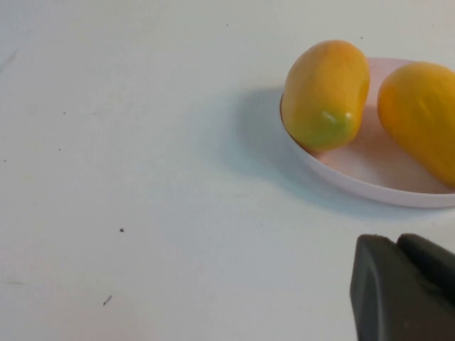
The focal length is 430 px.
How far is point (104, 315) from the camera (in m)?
0.239
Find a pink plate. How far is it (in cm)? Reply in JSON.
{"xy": [372, 167], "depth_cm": 31.9}
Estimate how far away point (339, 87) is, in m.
0.289
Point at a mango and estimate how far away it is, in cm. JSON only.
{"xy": [328, 81], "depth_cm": 29.2}
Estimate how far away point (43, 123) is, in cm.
37.8
